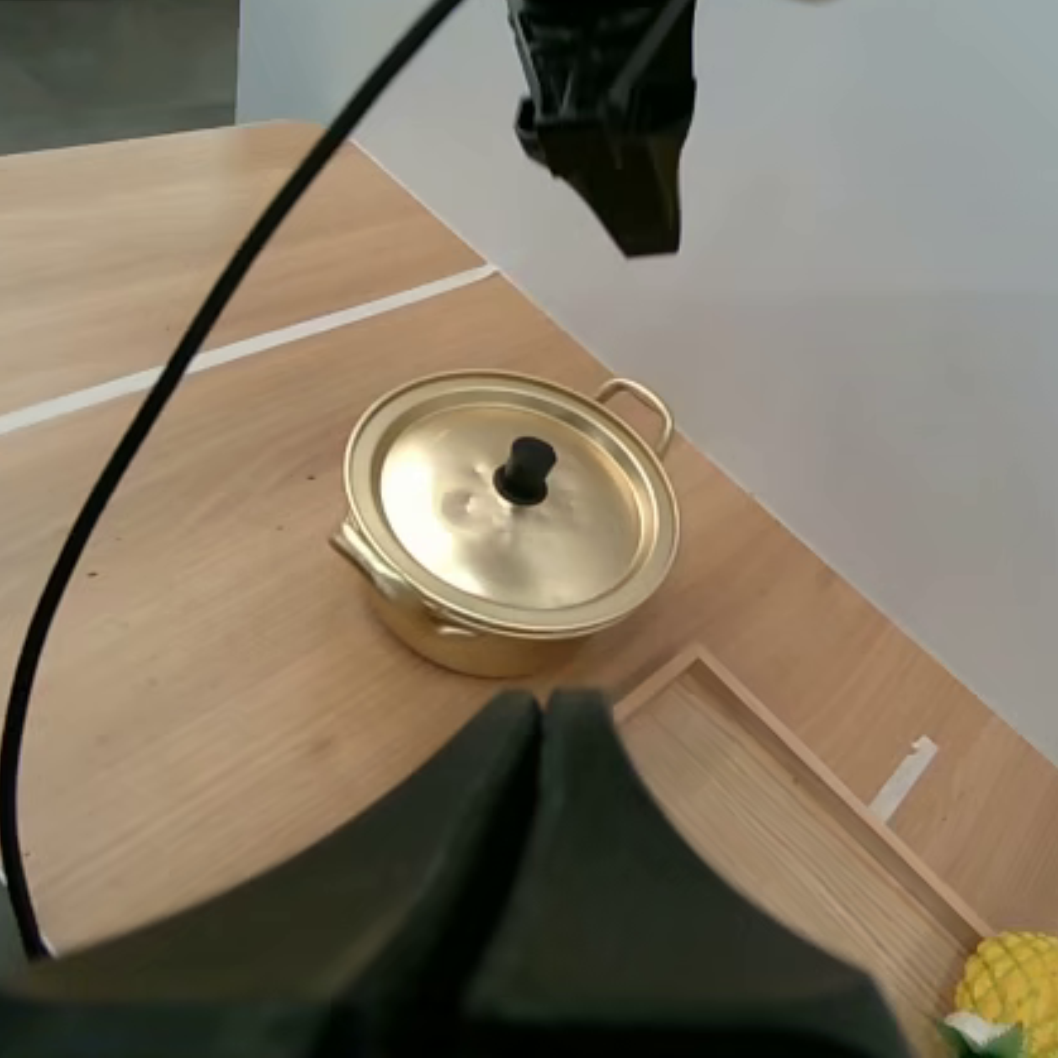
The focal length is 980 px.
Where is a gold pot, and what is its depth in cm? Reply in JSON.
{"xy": [511, 526], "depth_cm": 46.8}
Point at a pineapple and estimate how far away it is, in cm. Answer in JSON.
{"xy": [1026, 993], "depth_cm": 40.4}
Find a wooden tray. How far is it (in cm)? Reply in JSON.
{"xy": [741, 786], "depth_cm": 49.2}
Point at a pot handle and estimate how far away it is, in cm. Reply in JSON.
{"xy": [645, 395], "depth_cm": 55.0}
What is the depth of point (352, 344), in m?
0.630
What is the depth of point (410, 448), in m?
0.487
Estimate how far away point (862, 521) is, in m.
0.615
